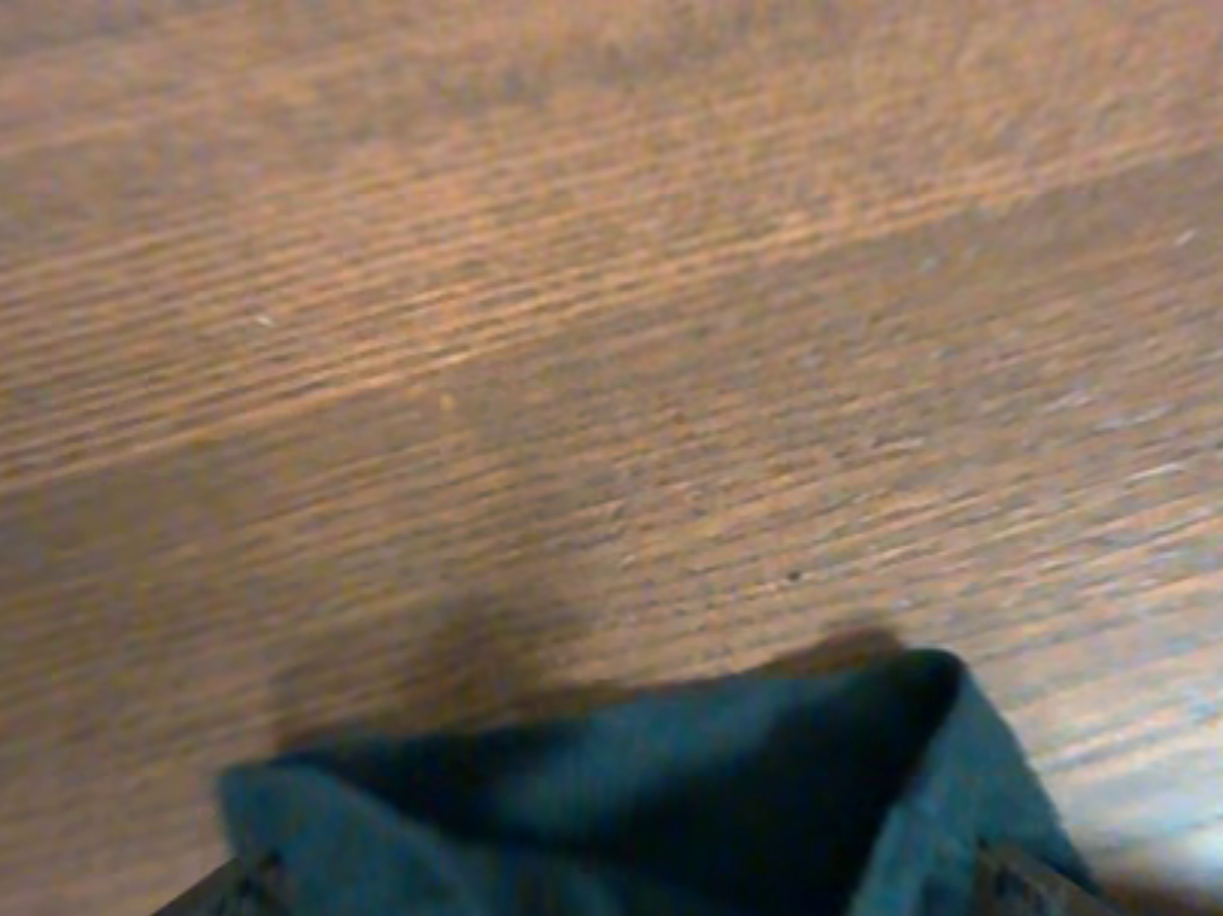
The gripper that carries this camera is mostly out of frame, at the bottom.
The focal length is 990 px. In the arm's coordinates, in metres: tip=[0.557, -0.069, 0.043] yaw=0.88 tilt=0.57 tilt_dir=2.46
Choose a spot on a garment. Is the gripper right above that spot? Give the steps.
Garment: pixel (629, 896)
Spot straight below the gripper: (633, 817)
Gap right in the image ≈ -0.001 m
Gap up in the image ≈ -0.011 m
Image right, in the arm's axes = (cos(yaw), sin(yaw)) = (cos(0.88), sin(0.88)) = (0.637, 0.771)
Image up, in the arm's axes = (-sin(yaw), cos(yaw)) = (-0.771, 0.637)
Move = gap right * image right + gap up * image up = -0.001 * (0.637, 0.771) + (-0.011) * (-0.771, 0.637) = (0.008, -0.008) m
Goal = tip + move = (0.557, -0.069) + (0.008, -0.008) = (0.565, -0.077) m
Distance to move = sqrt(0.008^2 + (-0.008)^2) = 0.011 m
Lined up (within 0.02 m)? 0.011 < 0.02, so yes
